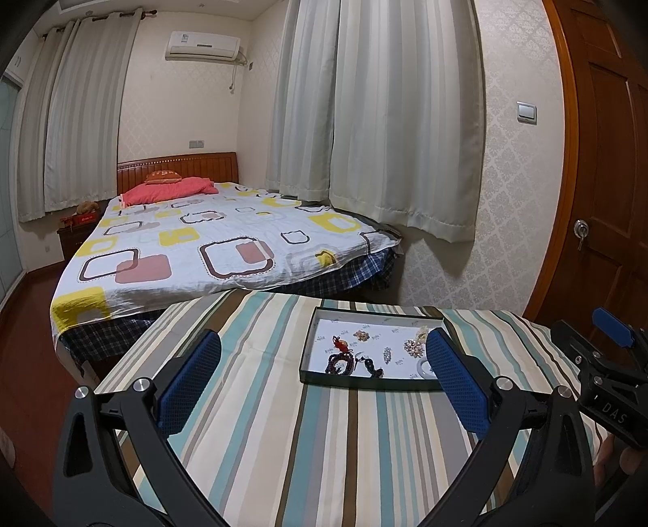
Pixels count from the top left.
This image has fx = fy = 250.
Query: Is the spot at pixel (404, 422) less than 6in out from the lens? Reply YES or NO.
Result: NO
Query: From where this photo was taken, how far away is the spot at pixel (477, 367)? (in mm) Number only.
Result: 77
